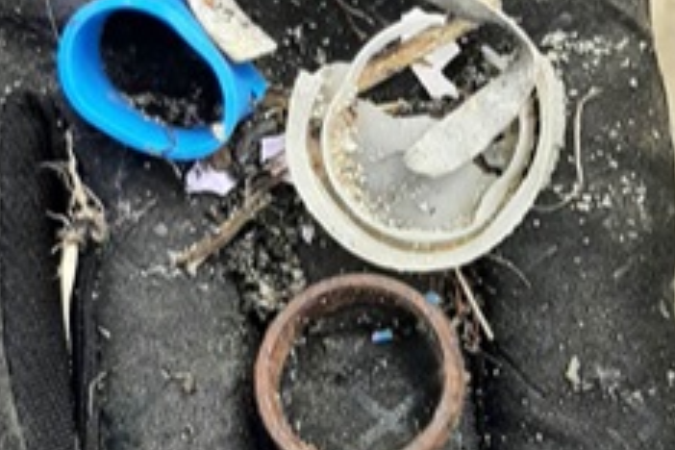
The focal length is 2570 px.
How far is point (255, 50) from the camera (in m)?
0.32
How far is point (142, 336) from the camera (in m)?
0.32
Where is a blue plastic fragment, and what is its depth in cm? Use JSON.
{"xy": [119, 108], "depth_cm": 32.3}
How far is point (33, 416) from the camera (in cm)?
31.9
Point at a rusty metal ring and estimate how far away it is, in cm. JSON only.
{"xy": [333, 304], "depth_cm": 32.0}
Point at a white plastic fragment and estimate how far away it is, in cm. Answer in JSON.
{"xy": [390, 151], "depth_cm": 32.5}
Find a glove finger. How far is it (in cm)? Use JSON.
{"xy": [598, 419], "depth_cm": 31.9}
